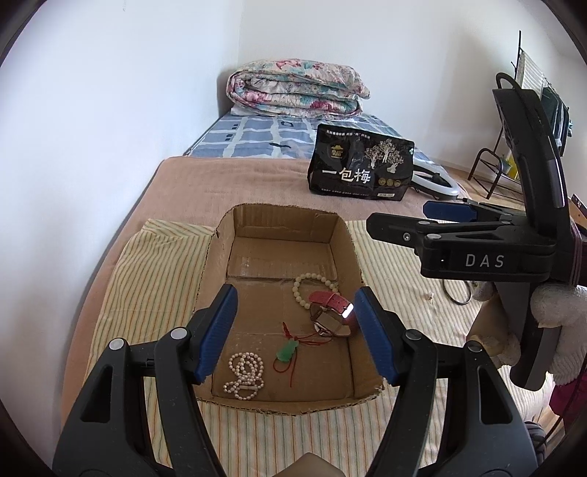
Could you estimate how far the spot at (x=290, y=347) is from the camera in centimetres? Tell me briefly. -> I'd estimate 22.7cm.
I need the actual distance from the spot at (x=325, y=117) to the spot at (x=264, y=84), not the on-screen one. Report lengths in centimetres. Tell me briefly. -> Just about 36.8cm.
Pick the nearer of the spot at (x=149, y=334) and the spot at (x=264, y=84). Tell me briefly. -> Looks like the spot at (x=149, y=334).
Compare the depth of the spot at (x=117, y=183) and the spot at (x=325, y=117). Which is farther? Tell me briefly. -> The spot at (x=325, y=117), it's more distant.
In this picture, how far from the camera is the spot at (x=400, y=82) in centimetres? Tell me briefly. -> Approximately 132.4cm.
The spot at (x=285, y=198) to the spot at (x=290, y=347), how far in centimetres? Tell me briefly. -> I'd say 30.6cm.
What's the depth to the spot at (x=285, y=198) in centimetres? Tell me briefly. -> About 46.2cm.
